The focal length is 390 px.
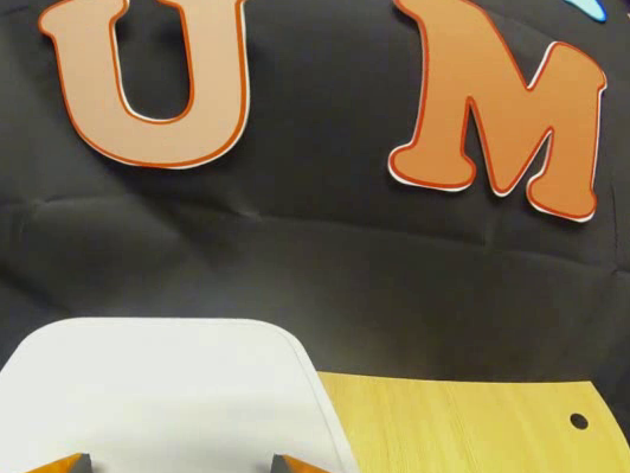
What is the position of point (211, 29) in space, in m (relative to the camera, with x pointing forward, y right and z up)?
(0.355, -0.088, 0.265)

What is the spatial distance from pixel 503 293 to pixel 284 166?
1.276ft

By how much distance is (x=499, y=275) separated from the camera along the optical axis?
1.706ft

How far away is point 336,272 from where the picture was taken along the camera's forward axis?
0.505 m

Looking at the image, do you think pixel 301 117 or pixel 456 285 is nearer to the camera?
pixel 301 117

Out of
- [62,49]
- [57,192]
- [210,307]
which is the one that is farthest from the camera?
[210,307]

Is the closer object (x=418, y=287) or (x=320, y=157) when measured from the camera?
(x=320, y=157)

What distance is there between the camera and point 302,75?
15.45 inches

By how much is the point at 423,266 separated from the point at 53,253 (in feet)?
1.734

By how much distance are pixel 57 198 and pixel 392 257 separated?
0.463m

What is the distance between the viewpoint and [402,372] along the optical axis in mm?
611

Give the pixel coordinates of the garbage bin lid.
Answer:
[145, 410]

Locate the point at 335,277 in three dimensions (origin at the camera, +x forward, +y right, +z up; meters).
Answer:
(0.509, 0.029, -0.062)

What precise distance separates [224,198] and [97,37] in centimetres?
28.7

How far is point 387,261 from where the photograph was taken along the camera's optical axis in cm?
50.2

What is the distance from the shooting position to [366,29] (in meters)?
0.375

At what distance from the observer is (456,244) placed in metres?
0.495

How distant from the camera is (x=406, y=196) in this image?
0.460 meters
